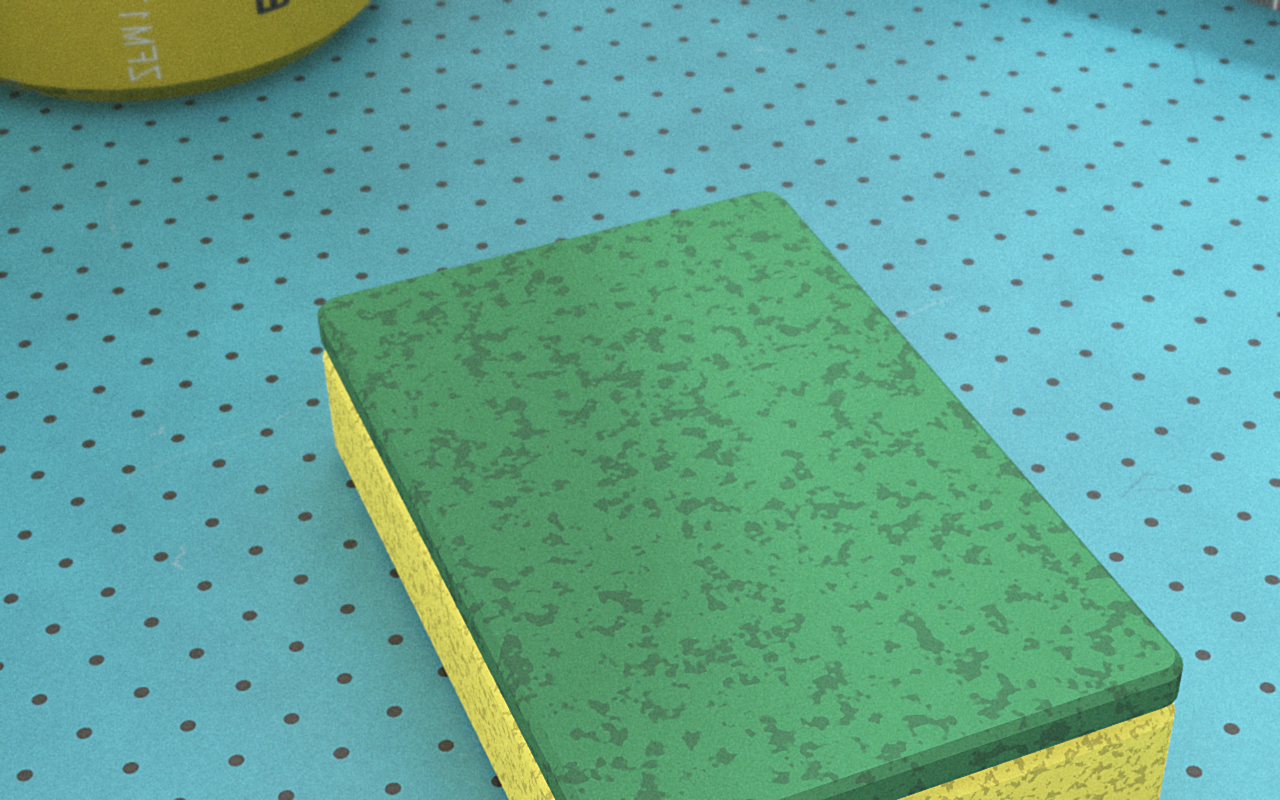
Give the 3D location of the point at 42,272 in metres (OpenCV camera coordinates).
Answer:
(-0.093, -0.020, 0.346)

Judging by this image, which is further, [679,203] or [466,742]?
[679,203]

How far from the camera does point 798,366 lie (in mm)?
282

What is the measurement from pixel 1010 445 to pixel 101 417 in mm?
129

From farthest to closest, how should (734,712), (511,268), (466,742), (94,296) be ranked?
(94,296) > (511,268) > (466,742) > (734,712)

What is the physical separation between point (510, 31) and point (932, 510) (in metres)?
0.175

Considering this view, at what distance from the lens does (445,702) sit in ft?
0.889

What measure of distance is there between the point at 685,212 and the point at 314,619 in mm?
77

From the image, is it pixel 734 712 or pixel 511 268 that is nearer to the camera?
pixel 734 712

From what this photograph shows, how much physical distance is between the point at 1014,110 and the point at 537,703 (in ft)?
0.590

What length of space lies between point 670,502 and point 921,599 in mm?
33

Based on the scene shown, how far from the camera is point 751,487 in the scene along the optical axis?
263 millimetres

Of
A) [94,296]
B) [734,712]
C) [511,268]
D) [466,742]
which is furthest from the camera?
[94,296]

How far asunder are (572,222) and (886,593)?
0.123m

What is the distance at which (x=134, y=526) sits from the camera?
298 mm

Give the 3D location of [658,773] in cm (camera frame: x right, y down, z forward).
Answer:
(0.2, 3.8, 22.8)

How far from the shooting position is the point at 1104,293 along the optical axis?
1.099 feet

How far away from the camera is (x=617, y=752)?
0.755 ft

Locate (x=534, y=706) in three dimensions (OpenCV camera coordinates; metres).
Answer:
(-0.011, 0.033, 0.236)

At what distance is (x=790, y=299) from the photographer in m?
0.293

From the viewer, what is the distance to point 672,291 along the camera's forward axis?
0.295 meters

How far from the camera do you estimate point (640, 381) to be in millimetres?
280

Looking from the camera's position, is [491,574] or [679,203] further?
[679,203]
